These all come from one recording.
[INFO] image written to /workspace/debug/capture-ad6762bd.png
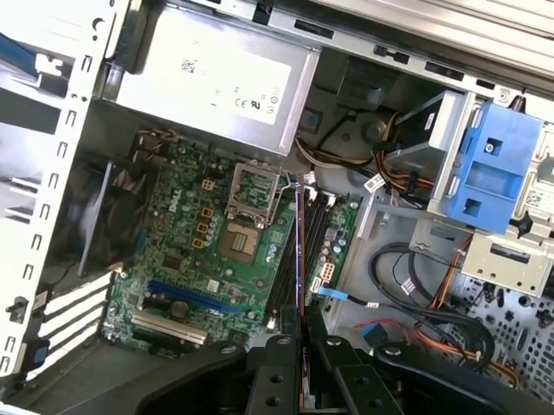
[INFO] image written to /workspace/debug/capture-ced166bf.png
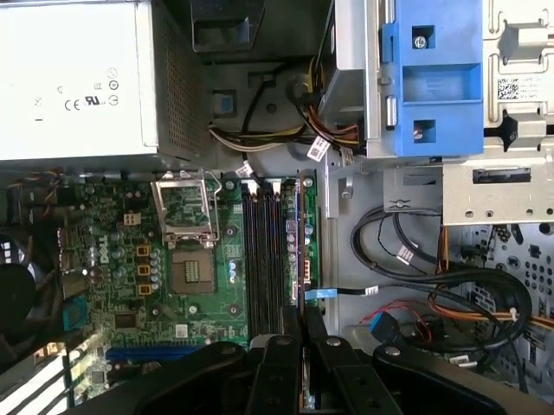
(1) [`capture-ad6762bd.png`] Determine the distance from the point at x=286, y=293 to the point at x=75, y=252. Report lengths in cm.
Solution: 21.7
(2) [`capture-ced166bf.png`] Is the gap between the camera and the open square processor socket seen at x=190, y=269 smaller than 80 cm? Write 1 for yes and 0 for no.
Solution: 1
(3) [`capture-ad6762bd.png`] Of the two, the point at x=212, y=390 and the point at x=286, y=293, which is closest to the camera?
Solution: point at x=212, y=390
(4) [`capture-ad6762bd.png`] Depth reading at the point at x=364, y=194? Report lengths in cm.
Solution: 39.1
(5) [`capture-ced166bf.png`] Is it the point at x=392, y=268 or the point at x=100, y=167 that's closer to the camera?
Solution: point at x=100, y=167
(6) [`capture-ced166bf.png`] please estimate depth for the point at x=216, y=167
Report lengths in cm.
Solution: 32.5
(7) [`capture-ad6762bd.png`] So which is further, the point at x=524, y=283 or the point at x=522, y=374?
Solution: point at x=522, y=374
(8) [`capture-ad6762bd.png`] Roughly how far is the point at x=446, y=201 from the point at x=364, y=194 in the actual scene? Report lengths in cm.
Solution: 15.3
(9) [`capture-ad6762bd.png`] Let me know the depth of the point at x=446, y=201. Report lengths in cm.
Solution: 24.0
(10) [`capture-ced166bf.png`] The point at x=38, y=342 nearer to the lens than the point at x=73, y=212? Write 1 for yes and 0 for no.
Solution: 1
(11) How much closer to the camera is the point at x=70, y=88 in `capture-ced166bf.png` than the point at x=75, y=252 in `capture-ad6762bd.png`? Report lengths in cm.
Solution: 8.4
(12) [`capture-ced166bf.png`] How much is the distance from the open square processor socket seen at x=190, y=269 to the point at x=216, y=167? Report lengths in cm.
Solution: 9.9
